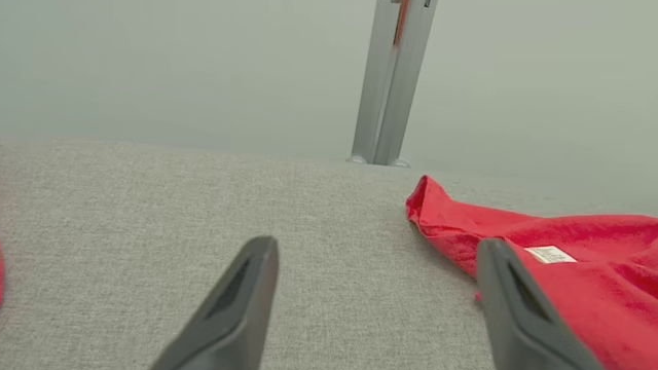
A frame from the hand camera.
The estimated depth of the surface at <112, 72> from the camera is 27.3 inches.
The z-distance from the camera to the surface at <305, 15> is 26.8 inches.
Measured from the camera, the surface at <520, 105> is 30.1 inches away.
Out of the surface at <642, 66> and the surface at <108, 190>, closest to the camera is the surface at <108, 190>.
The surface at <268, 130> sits 29.5 inches from the camera.
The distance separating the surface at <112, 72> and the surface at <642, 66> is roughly 30.2 inches.
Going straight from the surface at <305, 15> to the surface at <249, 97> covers 5.3 inches.
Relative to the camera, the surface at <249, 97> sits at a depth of 28.5 inches.
